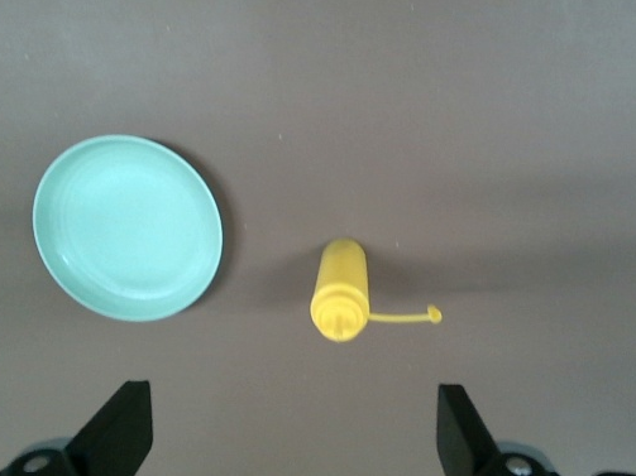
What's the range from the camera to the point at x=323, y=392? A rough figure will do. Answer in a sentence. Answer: The range from the camera to the point at x=323, y=392 is 23 in.
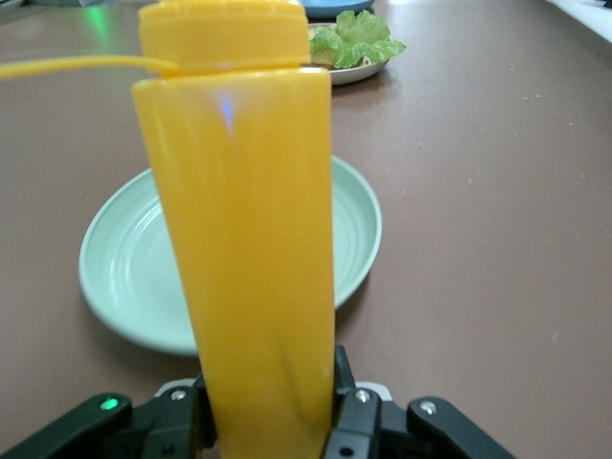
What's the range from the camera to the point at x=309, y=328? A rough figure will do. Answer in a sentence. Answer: The range from the camera to the point at x=309, y=328 is 4 in.
